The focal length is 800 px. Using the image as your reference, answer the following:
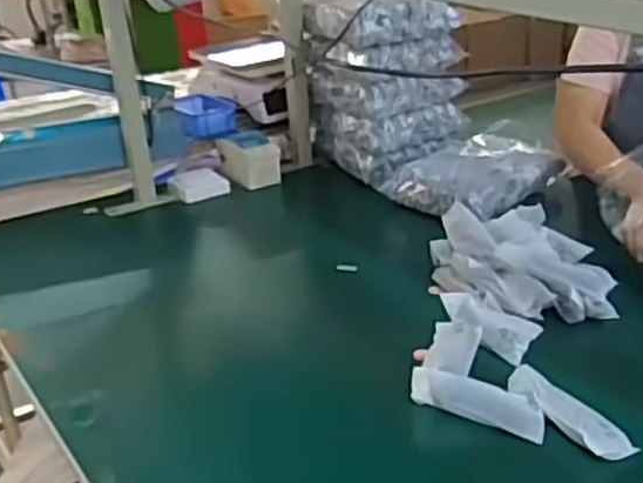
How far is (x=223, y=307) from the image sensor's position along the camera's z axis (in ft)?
5.133

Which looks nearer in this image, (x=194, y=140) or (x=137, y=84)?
(x=137, y=84)

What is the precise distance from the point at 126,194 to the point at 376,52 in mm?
521

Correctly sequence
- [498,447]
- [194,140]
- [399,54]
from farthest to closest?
1. [194,140]
2. [399,54]
3. [498,447]

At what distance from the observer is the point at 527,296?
1.056 meters

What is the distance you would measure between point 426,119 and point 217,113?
0.423m

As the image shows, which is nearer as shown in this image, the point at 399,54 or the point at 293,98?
the point at 399,54

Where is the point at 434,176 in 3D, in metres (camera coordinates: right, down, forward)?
(0.198, -0.111, 1.390)

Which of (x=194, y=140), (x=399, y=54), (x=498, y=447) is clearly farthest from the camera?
(x=194, y=140)

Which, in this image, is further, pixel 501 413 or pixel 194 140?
pixel 194 140

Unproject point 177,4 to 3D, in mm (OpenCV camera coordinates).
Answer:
(-198, -330, 1169)

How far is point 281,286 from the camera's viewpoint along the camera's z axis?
5.149 ft

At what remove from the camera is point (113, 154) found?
1497 millimetres

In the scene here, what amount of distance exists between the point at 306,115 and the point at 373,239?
29.1 cm

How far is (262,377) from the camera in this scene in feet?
5.120

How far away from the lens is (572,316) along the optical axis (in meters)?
1.048

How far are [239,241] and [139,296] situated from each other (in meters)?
0.213

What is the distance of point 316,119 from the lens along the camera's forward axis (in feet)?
5.393

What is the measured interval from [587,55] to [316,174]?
596mm

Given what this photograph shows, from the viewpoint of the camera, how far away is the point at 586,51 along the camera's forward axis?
1.375m

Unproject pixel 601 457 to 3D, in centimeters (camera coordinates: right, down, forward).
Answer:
(28.6, 22.0, 78.7)

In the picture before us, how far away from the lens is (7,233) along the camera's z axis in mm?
1447

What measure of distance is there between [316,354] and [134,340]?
1.115 ft
